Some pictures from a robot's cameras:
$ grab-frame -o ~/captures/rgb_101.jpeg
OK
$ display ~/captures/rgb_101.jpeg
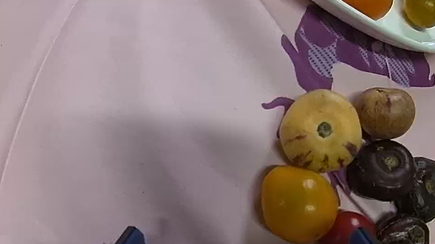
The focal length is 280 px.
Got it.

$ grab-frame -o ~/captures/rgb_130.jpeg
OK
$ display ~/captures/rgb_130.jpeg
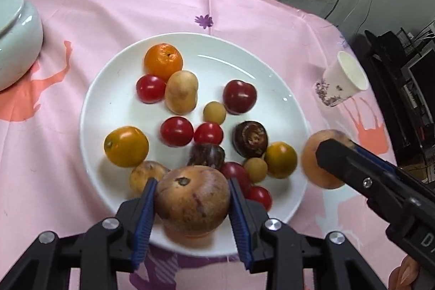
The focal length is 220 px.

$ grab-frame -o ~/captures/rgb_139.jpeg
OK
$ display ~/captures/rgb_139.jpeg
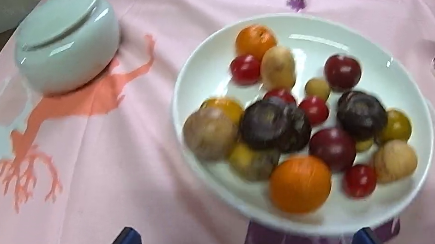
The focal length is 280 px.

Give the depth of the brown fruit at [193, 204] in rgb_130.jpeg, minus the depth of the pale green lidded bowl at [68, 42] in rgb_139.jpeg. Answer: -14.1 cm
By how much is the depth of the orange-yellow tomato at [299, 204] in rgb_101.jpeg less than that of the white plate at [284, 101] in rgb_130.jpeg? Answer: 13.8 cm
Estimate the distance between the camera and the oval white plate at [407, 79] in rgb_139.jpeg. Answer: 27.6 cm
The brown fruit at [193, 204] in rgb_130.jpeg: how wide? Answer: 3.7 cm
